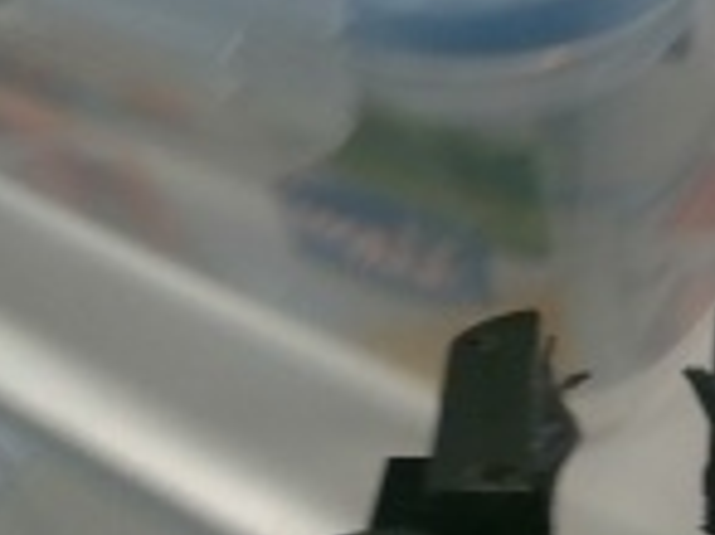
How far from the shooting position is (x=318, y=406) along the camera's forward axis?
0.525 ft

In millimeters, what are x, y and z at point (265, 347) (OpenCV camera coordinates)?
(-14, 13, 172)

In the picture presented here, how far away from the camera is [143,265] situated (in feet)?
0.636

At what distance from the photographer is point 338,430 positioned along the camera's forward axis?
156 millimetres

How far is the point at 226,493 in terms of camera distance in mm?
150

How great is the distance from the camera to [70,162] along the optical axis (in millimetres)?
194

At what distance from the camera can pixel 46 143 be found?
194 millimetres

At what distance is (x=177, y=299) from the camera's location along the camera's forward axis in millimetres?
185

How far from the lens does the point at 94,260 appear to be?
197 mm

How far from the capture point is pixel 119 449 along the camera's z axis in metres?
0.160
